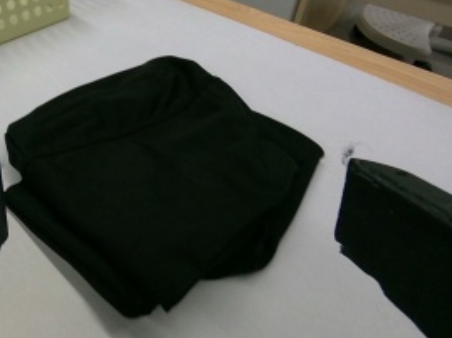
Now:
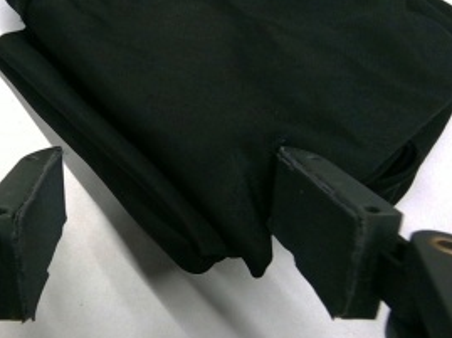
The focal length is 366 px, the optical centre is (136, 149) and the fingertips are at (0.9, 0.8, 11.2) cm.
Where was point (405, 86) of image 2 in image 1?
[254, 191]
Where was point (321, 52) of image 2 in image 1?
[205, 176]
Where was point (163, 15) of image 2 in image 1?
[109, 164]
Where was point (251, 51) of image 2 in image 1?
[162, 182]
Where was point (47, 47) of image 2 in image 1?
[39, 194]
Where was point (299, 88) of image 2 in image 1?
[191, 202]
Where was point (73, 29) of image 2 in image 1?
[55, 185]
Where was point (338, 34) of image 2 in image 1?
[216, 162]
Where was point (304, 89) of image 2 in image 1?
[194, 202]
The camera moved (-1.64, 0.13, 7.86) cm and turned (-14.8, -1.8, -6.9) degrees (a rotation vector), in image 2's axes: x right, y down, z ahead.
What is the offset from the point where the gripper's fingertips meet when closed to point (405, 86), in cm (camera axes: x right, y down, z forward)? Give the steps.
In image 1: (254, 191)
Lens distortion: small
With the camera's turn undone = (254, 191) rotated by (14.8, 1.8, 6.9) degrees = (266, 111)
Shift in x = 266 - 405 = -139 px
Pixels from centre = 266 - 136 = 130 px
Depth = (focal length × move right - pixels from centre × move ahead) / shift = (366 × (-1.64) - 130 × 7.86) / (-139) = (-600.24 - 1021.8) / (-139) = -1622.04 / (-139) = 11.7 cm
Right of the camera = (x - centre x) × depth / focal length = (405 - 136) × 11.7 / 366 = 8.6 cm
Down from the camera = (y - centre y) × depth / focal length = (86 - 149) × 11.7 / 366 = -2.0 cm
From the fingertips = (right, down, depth) - fingertips = (8.6, -2.0, 11.7) - (0.9, 0.8, 11.2) = (7.7, -2.8, 0.5) cm
Between the fingers? no
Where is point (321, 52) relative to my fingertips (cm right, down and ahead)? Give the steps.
In image 1: (205, 176)
Lens distortion: small
With the camera's turn undone = (205, 176) rotated by (14.8, 1.8, 6.9) degrees = (220, 90)
Shift in x = 220 - 321 = -101 px
Pixels from centre = 220 - 136 = 84 px
Depth = (focal length × move right - pixels from centre × move ahead) / shift = (366 × (-1.64) - 84 × 7.86) / (-101) = (-600.24 - 660.24) / (-101) = -1260.48 / (-101) = 12.5 cm
Right of the camera = (x - centre x) × depth / focal length = (321 - 136) × 12.5 / 366 = 6.3 cm
Down from the camera = (y - centre y) × depth / focal length = (52 - 149) × 12.5 / 366 = -3.3 cm
From the fingertips = (right, down, depth) - fingertips = (6.3, -3.3, 12.5) - (0.9, 0.8, 11.2) = (5.4, -4.1, 1.3) cm
Between the fingers? no
